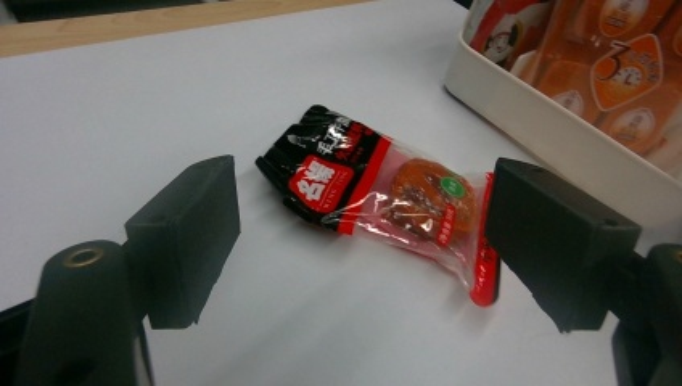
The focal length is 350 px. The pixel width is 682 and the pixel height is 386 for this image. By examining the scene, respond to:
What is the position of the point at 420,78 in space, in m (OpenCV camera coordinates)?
(0.080, -0.116, 0.349)

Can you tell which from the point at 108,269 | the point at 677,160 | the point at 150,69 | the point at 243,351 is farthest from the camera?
the point at 677,160

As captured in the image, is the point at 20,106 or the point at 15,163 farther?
the point at 20,106

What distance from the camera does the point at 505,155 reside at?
0.30m

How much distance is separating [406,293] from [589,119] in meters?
0.24

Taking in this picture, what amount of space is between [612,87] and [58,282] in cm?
36.8

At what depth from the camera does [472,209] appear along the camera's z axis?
220mm

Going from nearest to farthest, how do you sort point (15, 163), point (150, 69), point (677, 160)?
point (15, 163), point (150, 69), point (677, 160)

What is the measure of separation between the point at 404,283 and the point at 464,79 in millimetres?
207

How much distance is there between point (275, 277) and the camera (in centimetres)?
18.1

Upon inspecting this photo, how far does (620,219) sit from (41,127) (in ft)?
0.89

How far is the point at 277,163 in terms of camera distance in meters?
0.21

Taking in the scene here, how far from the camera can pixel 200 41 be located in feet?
0.97

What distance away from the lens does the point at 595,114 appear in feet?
0.98

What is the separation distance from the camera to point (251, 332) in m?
0.16

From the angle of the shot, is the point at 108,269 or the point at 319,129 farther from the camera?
the point at 319,129

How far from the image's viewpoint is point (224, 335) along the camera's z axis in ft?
0.52

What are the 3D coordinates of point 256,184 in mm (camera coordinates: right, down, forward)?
(-52, -6, 216)

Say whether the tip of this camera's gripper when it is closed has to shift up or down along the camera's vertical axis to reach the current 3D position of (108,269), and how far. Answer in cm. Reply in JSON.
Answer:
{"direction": "down", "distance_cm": 1.8}

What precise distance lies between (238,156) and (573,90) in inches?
10.83

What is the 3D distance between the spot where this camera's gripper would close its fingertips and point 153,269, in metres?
0.06

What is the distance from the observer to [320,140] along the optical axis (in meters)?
0.24

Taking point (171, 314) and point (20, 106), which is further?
point (20, 106)

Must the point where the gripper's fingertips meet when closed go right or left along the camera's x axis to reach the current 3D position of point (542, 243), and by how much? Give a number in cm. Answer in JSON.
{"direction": "right", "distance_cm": 4.4}

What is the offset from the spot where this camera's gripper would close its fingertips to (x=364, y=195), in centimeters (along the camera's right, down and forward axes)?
(0.9, 0.6, 10.3)

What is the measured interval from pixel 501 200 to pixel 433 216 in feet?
0.36

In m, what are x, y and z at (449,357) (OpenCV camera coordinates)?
(0.055, 0.084, 0.177)
